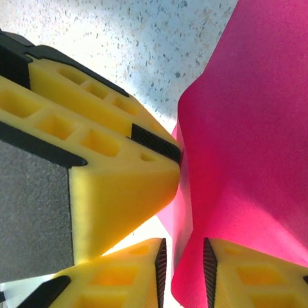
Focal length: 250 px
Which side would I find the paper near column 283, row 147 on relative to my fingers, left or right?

Right.

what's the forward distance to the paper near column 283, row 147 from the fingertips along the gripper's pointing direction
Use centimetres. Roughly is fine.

3 centimetres ahead.

